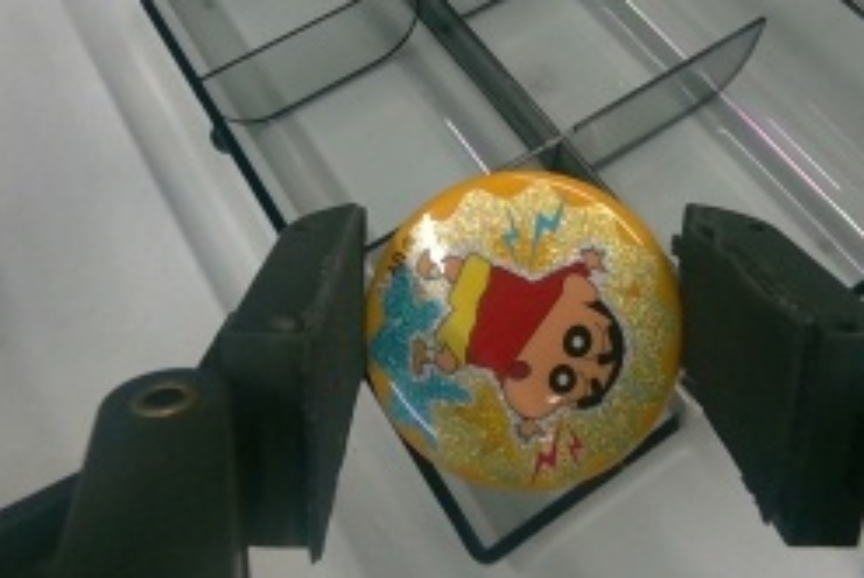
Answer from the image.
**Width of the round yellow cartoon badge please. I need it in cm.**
Approx. 3.7 cm.

